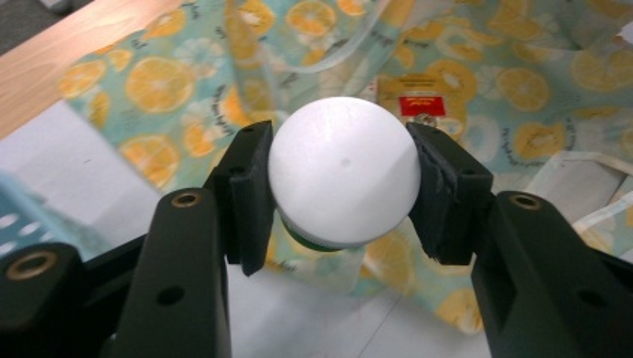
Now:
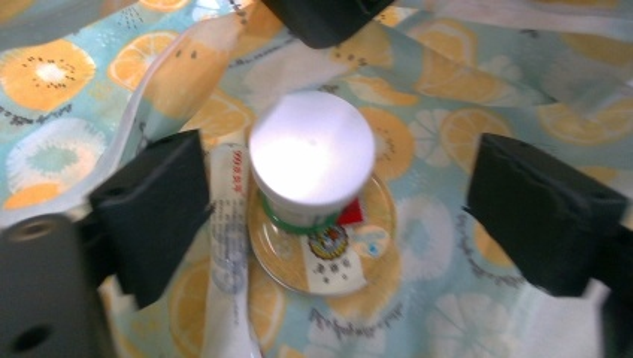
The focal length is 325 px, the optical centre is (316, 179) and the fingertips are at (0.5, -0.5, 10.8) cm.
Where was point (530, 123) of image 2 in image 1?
[562, 79]
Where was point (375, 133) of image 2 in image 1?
[451, 75]
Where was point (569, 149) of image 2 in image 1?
[591, 97]
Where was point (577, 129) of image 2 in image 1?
[598, 81]
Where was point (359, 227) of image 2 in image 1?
[443, 118]
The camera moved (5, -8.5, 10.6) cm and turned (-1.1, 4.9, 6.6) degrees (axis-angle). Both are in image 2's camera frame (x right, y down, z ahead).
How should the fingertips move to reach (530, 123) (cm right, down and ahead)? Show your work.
Same point in image 1: (562, 79)
Lens distortion: small
Corrected for the turn = (562, 79) rotated by (1.1, -4.9, -6.6) degrees = (510, 53)
Disparity in y = 53 − 123 = -70 px
Pixels from centre = 53 − 179 = -126 px
Depth = (focal length × move down − pixels from centre × move ahead) ÷ disparity = (325 × (-8.5) − (-126) × 10.6) ÷ (-70) = (-2762.5 − (-1335.6)) ÷ (-70) = -1426.9 ÷ (-70) = 20.4 cm
Right of the camera = (x − centre x) × depth ÷ focal length = (530 − 316) × 20.4 ÷ 325 = 13.4 cm
Down from the camera = (y − centre y) × depth ÷ focal length = (123 − 179) × 20.4 ÷ 325 = -3.5 cm
From the fingertips = (right, down, depth) − fingertips = (13.4, -3.5, 20.4) − (0.5, -0.5, 10.8) = (12.9, -3.0, 9.6) cm
Is that point where the fingertips would close? no
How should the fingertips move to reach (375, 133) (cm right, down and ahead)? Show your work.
Same point in image 1: (451, 75)
Lens distortion: small
Corrected for the turn = (451, 75) rotated by (1.1, -4.9, -6.6) degrees = (408, 58)
Disparity in y = 58 − 133 = -75 px
Pixels from centre = 58 − 179 = -121 px
Depth = (focal length × move down − pixels from centre × move ahead) ÷ disparity = (325 × (-8.5) − (-121) × 10.6) ÷ (-75) = (-2762.5 − (-1282.6)) ÷ (-75) = -1479.9 ÷ (-75) = 19.7 cm
Right of the camera = (x − centre x) × depth ÷ focal length = (375 − 316) × 19.7 ÷ 325 = 3.6 cm
Down from the camera = (y − centre y) × depth ÷ focal length = (133 − 179) × 19.7 ÷ 325 = -2.8 cm
From the fingertips = (right, down, depth) − fingertips = (3.6, -2.8, 19.7) − (0.5, -0.5, 10.8) = (3.1, -2.3, 8.9) cm
Is that point where the fingertips would close? no
